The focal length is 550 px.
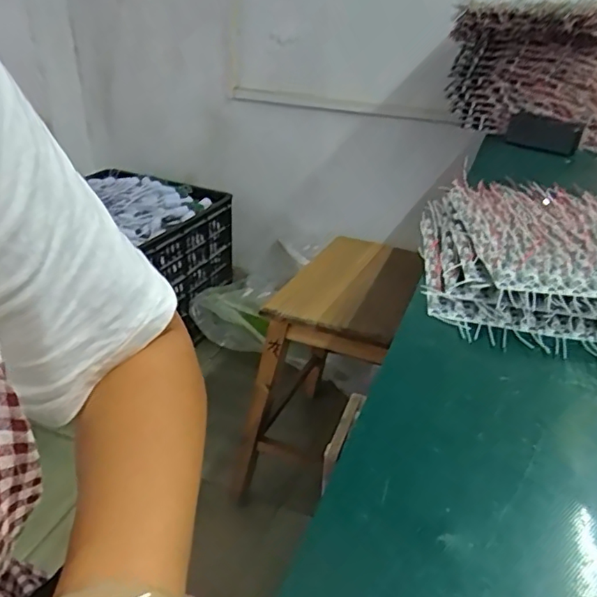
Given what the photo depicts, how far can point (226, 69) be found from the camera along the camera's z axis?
1569 millimetres

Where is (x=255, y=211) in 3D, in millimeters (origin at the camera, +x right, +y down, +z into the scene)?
(-128, -259, 1704)

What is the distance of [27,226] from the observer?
0.25 meters

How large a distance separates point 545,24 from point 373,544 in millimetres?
968

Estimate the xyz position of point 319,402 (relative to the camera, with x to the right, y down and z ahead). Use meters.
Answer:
(0.054, 0.271, 1.416)

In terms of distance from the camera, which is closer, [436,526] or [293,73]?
[436,526]

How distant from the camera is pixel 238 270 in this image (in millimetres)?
1776

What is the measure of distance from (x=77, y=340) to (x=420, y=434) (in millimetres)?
228

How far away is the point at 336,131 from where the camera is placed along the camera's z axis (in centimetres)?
150.4

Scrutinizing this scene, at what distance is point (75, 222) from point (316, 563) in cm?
20.9

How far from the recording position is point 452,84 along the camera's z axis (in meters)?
1.15

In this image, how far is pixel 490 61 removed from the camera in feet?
3.60

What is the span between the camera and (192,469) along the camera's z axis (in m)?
0.30

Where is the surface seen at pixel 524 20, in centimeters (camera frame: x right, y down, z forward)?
(39.3, -47.9, 98.8)

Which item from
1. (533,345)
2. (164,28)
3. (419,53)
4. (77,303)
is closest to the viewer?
(77,303)

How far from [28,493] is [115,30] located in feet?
5.36

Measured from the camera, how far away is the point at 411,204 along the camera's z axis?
4.537 feet

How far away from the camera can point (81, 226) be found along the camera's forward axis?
282 millimetres

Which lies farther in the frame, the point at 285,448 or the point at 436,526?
the point at 285,448

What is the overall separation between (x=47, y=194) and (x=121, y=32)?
1541 mm

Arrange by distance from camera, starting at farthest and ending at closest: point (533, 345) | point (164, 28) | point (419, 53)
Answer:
point (164, 28)
point (419, 53)
point (533, 345)

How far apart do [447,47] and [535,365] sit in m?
0.87
